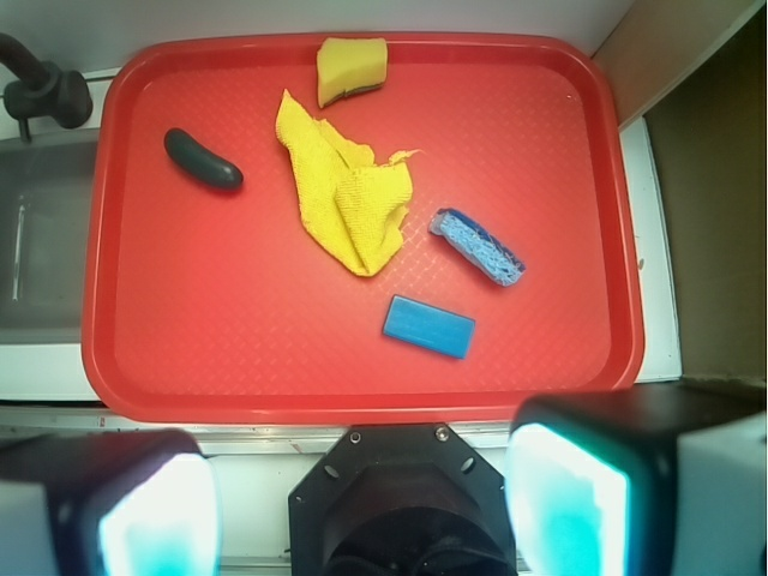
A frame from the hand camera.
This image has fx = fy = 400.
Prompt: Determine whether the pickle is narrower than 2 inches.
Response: Yes.

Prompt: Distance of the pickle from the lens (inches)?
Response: 11.0 inches.

